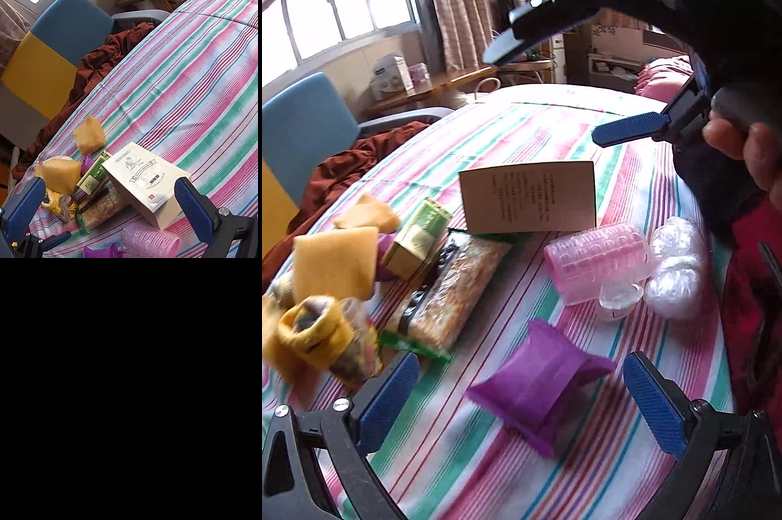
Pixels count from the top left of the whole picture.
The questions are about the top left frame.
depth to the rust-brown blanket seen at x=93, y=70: 54.6 centimeters
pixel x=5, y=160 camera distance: 116.7 centimeters
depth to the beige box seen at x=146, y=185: 14.5 centimeters
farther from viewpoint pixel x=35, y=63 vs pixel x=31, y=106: pixel x=31, y=106
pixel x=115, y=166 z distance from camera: 17.8 centimeters
